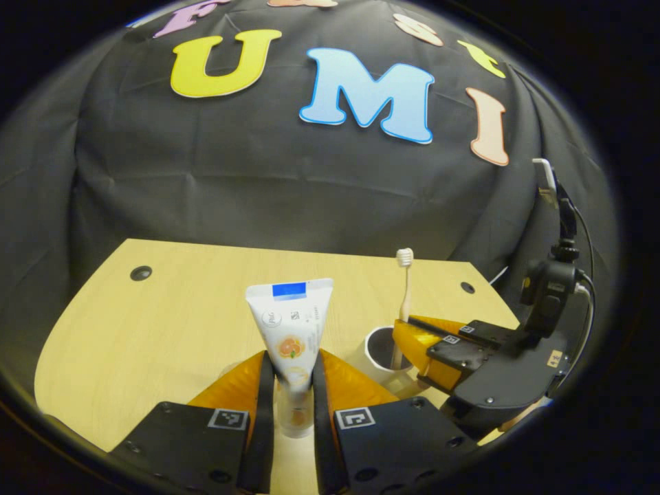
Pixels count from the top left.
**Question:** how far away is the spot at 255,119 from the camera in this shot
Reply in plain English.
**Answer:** It's roughly 0.528 m from the lens.

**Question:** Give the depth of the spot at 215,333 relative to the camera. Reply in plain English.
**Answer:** Maybe 0.324 m.

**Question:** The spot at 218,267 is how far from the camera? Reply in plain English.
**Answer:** It's roughly 0.497 m from the lens.

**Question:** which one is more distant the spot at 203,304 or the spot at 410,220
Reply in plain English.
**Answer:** The spot at 410,220 sits farther back.

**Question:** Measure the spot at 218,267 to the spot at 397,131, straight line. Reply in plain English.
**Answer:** Close to 0.688 m.

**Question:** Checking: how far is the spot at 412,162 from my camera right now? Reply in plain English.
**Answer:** It's roughly 0.639 m from the lens.

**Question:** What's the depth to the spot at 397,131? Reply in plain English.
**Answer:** It's roughly 0.580 m from the lens.

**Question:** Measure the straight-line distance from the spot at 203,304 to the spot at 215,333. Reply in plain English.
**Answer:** 0.085 m

